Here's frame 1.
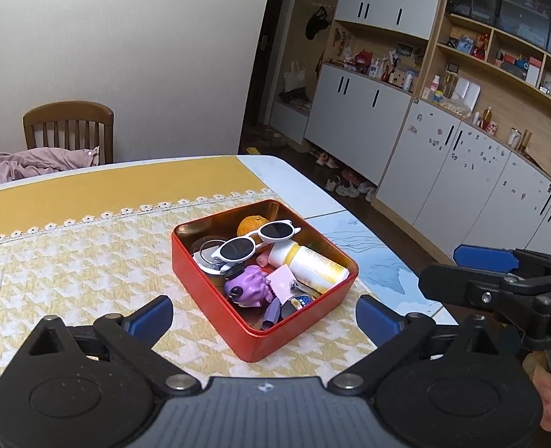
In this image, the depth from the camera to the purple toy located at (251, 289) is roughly 310 millimetres.
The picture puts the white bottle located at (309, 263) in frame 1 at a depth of 366 millimetres.
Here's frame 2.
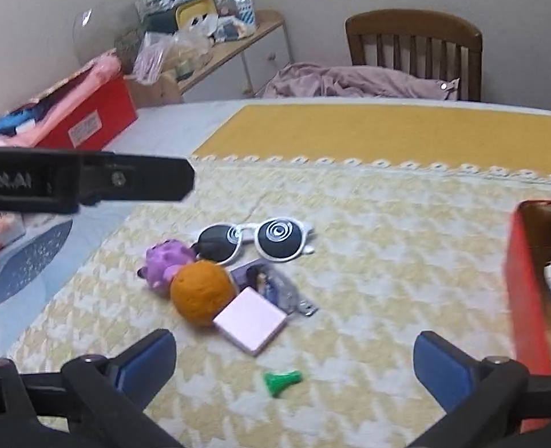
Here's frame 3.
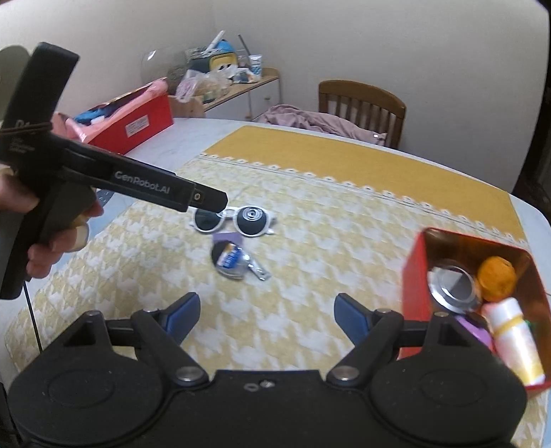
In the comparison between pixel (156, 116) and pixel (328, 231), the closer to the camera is pixel (328, 231).
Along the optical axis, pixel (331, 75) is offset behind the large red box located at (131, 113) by 487 millimetres.
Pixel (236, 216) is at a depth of 360 millimetres.
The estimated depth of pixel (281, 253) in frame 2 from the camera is 402 millimetres.
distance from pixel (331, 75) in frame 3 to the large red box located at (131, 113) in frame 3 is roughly 898 millimetres
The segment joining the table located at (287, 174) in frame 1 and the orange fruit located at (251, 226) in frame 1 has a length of 327 millimetres.
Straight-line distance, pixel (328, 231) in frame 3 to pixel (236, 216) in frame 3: 128 millimetres.
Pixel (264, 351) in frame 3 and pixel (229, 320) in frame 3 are 51 millimetres apart.
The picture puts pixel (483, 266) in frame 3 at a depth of 240 millimetres.
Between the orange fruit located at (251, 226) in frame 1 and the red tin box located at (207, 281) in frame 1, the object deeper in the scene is the orange fruit.
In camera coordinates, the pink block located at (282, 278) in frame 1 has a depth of 354 millimetres.
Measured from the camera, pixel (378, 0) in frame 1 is 1678 millimetres away.
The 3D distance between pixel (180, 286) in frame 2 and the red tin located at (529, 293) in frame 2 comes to 258 millimetres.
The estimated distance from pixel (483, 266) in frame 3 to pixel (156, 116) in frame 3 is 821 millimetres.
